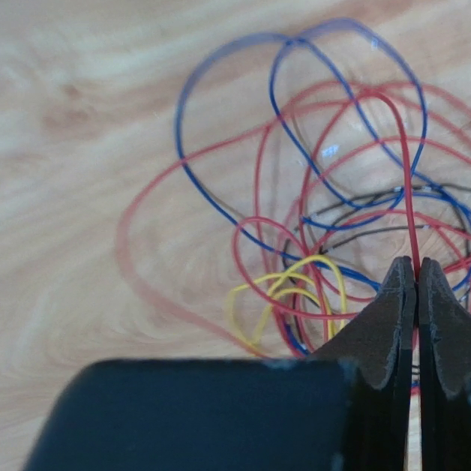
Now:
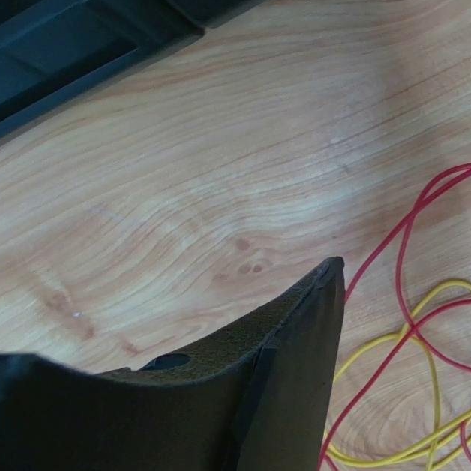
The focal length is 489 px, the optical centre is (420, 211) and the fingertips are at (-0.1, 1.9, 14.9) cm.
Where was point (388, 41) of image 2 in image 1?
out of view
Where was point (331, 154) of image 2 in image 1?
[152, 18]
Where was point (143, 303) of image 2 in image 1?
out of view
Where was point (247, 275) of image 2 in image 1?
[72, 120]
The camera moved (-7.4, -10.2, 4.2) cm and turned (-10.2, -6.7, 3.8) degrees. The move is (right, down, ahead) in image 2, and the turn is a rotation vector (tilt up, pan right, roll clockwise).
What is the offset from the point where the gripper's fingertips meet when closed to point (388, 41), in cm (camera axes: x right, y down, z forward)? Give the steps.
In image 1: out of view, so can't triangulate
Depth by eye ≈ 16.1 cm
Right of the camera = (x - centre x) * depth / focal length = (388 - 420) * 16.1 / 489 = -1.1 cm
Down from the camera = (y - centre y) * depth / focal length = (41 - 211) * 16.1 / 489 = -5.6 cm
From the fingertips = (right, down, depth) - fingertips = (-1.1, -5.6, 16.1) - (-0.1, 1.9, 14.9) = (-1.0, -7.5, 1.2) cm
If I closed now, would that point be between the fingertips? no
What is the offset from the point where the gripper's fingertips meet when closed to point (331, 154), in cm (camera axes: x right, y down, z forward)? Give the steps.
In image 1: (152, 18)
Lens distortion: small
With the camera's turn undone = (152, 18) rotated by (10.2, 6.7, -3.8) degrees = (188, -58)
Parallax in y = -58 - 154 = -212 px
Pixels from centre = -58 - 211 = -269 px
Depth = (focal length * move down - pixels from centre * move ahead) / parallax = (489 * (-10.2) - (-269) * 4.2) / (-212) = (-4987.8 - (-1129.8)) / (-212) = -3858 / (-212) = 18.2 cm
Right of the camera = (x - centre x) * depth / focal length = (331 - 420) * 18.2 / 489 = -3.3 cm
Down from the camera = (y - centre y) * depth / focal length = (154 - 211) * 18.2 / 489 = -2.1 cm
From the fingertips = (right, down, depth) - fingertips = (-3.3, -2.1, 18.2) - (-0.1, 1.9, 14.9) = (-3.2, -4.0, 3.3) cm
If I closed now, would that point be between the fingertips? no
